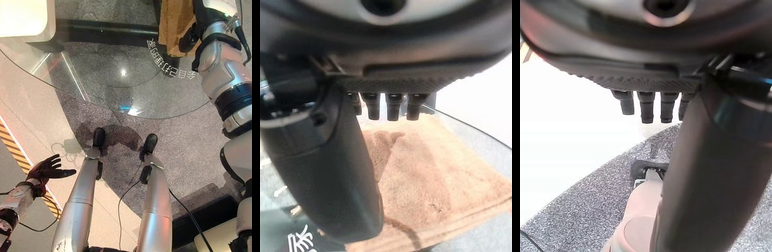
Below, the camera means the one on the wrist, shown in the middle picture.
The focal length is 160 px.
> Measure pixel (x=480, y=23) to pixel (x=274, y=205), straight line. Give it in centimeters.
That's roughly 25.4 centimeters.
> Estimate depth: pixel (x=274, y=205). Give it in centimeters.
19.1 centimeters or so.
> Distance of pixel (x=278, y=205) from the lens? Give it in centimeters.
19.0 centimeters.
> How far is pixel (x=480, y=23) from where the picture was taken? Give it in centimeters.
I'd say 4.6 centimeters.
